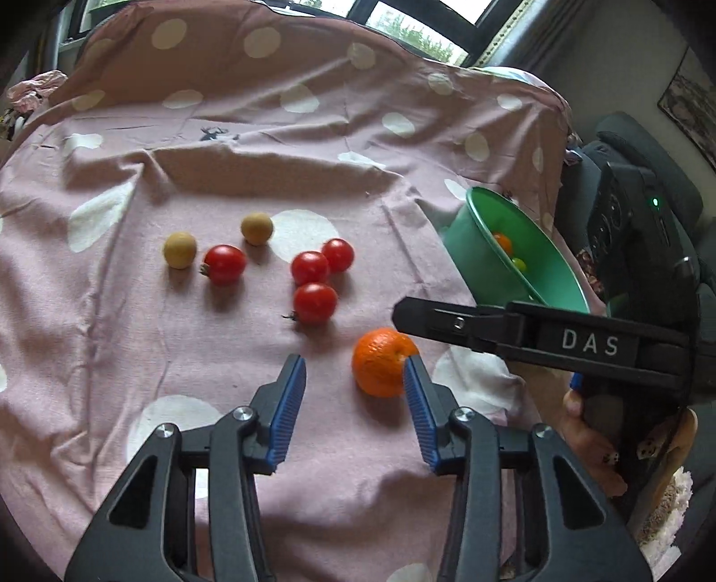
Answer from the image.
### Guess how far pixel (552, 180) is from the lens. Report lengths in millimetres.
That's 572 mm.

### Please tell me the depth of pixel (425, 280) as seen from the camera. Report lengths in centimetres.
The camera is 23.3 cm from pixel (425, 280).

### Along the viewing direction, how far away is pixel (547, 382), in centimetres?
The camera is 24.9 cm from pixel (547, 382).

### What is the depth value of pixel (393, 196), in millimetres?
287 mm or so.

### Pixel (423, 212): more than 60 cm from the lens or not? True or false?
False

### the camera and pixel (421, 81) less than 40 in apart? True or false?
True

